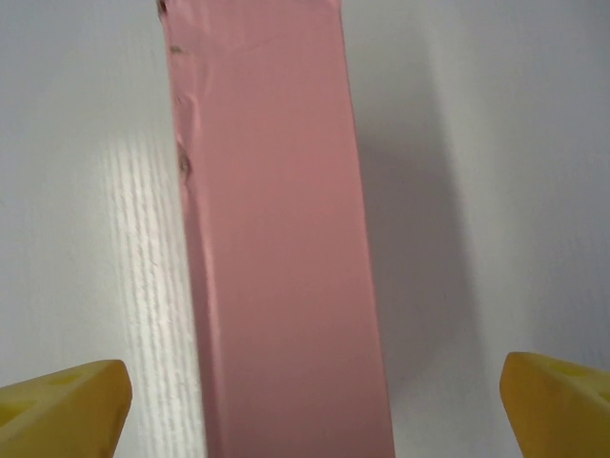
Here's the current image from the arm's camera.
Input: The surface at (304,332) and the surface at (482,209): distance?
Output: ~5.6 inches
Input: In this photo, does the surface at (482,209) lie less than 10 inches from the point the shot was taken from?
Output: Yes
Input: Give me the range from the camera to the surface at (281,308).
Output: ~2.7 inches
